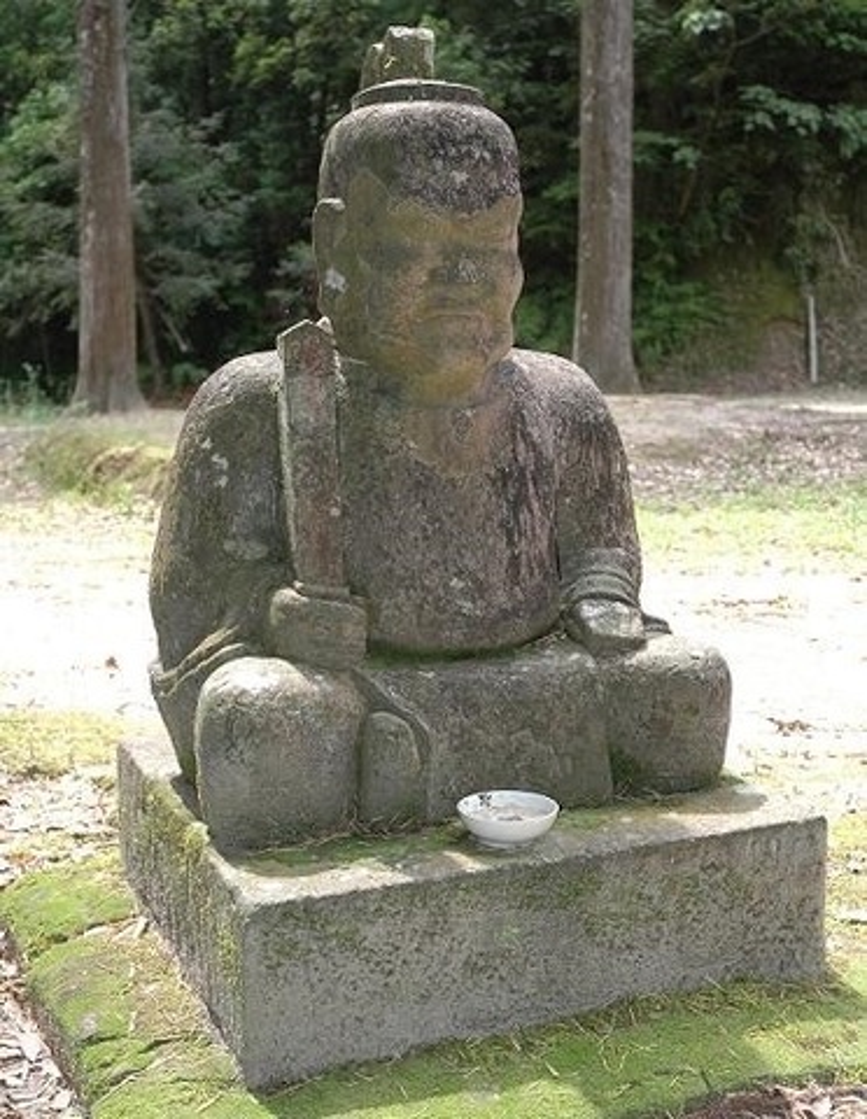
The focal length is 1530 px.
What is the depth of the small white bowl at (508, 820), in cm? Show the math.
Edges: (456, 810), (559, 810)
Actual span ≈ 20.6 cm
Span in pixels = 559 - 456 = 103 px
Depth = focal length × actual span / span in pixels = 1530 × 20.6 / 103 = 306.0 cm
